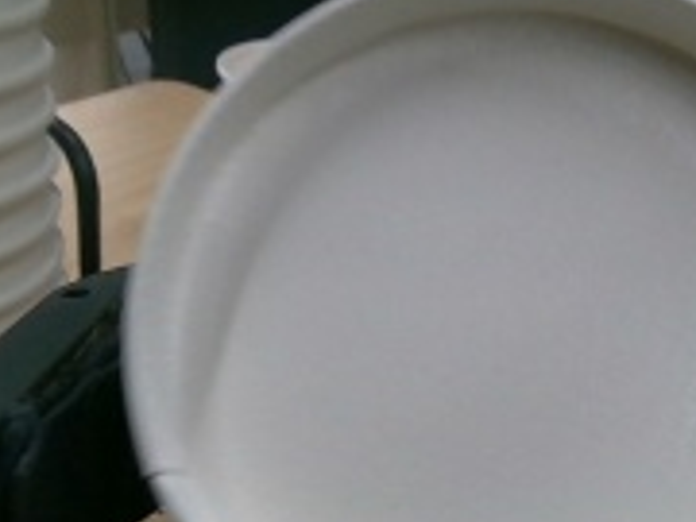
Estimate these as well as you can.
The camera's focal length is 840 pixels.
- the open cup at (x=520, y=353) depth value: 77 mm.
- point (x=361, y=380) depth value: 78 mm.
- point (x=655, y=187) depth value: 79 mm.
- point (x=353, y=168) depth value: 81 mm.
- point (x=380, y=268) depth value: 79 mm.
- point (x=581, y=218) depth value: 79 mm.
